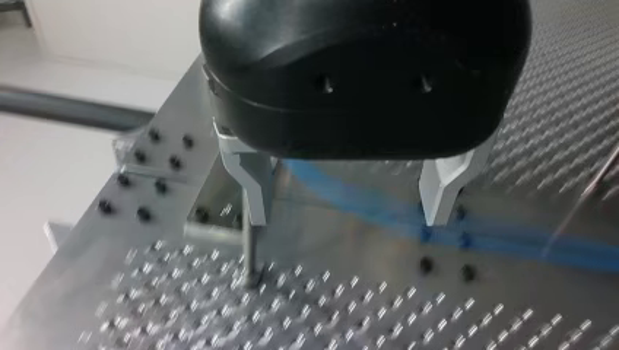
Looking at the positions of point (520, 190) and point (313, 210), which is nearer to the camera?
point (313, 210)

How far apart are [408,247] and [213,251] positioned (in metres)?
0.14

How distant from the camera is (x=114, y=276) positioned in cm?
29.6

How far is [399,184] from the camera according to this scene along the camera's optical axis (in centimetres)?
38.8

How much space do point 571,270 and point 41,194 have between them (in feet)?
4.48

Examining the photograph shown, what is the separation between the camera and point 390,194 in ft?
1.24

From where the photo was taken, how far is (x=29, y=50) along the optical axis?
180.4cm

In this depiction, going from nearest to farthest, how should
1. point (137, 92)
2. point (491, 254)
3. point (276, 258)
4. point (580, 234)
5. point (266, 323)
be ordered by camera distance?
point (266, 323) < point (276, 258) < point (491, 254) < point (580, 234) < point (137, 92)

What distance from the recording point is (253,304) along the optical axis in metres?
0.29

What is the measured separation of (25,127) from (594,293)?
1664 millimetres

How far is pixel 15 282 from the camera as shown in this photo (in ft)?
3.55

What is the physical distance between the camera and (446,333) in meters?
0.29

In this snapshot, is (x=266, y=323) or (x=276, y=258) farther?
(x=276, y=258)

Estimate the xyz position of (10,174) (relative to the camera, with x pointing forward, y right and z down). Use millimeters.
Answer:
(1330, -903, -32)

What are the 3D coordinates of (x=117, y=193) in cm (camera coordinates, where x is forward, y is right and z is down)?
(34.8, -15.3, 0.6)

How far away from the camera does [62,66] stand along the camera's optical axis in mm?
1744

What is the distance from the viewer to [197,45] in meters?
1.63

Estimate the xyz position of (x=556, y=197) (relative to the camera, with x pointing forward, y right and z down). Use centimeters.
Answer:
(39.5, 21.6, 1.1)

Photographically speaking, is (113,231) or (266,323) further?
(113,231)

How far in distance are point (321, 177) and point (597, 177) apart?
249 millimetres

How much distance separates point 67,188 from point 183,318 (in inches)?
47.89

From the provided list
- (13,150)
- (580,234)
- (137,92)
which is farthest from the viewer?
(137,92)

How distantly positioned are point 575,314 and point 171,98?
15.59 inches
